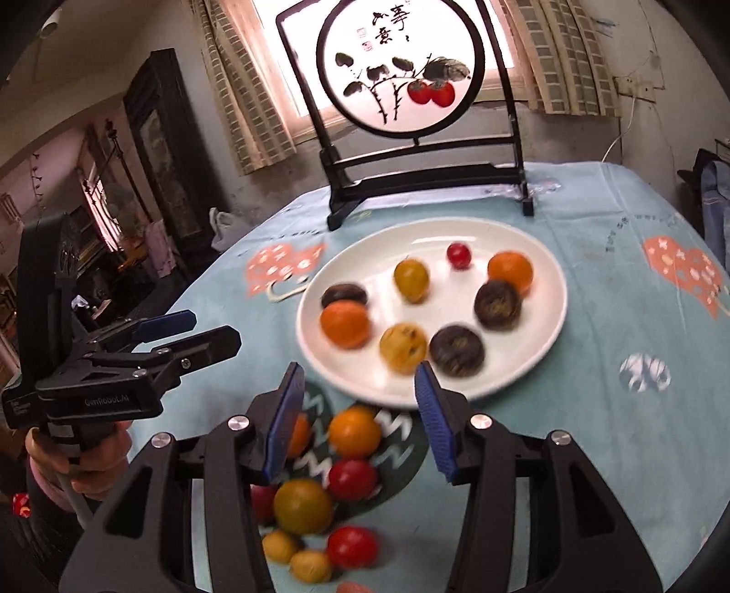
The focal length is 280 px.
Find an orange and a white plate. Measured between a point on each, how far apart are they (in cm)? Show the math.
Orange: at (343, 319), depth ≈ 23.7 cm
White plate: at (361, 373), depth ≈ 22.4 cm
Offset in the image plane ≈ 4.6 cm
Depth offset = 23.7 − 22.4 = 1.3 cm
Distance = √(offset in the image plane² + depth offset²) = √(4.6² + 1.3²) = 4.8 cm
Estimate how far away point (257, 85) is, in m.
0.89
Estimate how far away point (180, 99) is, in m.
1.04
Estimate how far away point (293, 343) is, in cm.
28.9
